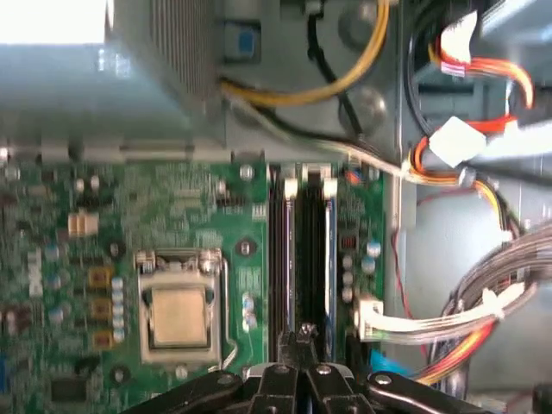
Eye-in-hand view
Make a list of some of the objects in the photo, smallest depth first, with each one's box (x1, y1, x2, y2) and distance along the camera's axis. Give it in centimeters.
- silver metal box: [0, 0, 223, 147]; 7.1 cm
- bundled cable: [428, 44, 534, 109]; 13.4 cm
- yellow cable: [222, 0, 390, 107]; 14.0 cm
- bundled cable: [416, 223, 552, 384]; 14.2 cm
- bundled cable: [363, 283, 525, 344]; 14.6 cm
- yellow cable: [428, 44, 442, 67]; 15.9 cm
- bundled cable: [409, 138, 508, 231]; 17.2 cm
- white power connector: [354, 294, 384, 342]; 18.1 cm
- bundled cable: [226, 94, 422, 184]; 18.8 cm
- green motherboard: [0, 161, 385, 414]; 19.5 cm
- red cable: [417, 187, 475, 206]; 21.4 cm
- red cable: [505, 391, 532, 414]; 21.7 cm
- red cable: [391, 230, 427, 360]; 21.8 cm

